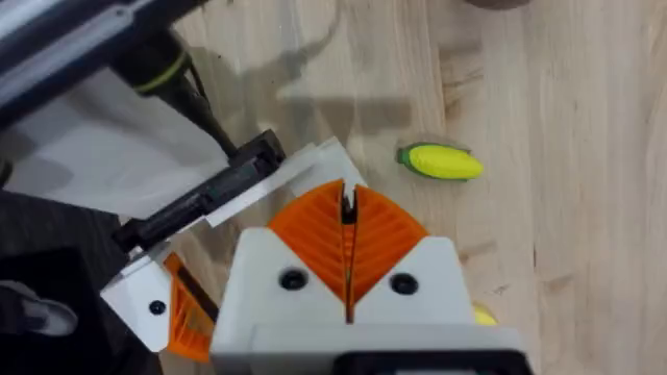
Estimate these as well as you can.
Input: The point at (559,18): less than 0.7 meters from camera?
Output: Yes.
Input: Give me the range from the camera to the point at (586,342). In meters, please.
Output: Around 0.479 meters.
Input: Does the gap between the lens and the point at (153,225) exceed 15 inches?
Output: No.
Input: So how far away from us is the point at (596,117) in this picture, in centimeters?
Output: Around 42.8 centimeters.
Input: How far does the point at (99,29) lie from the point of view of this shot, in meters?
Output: Around 0.089 meters.
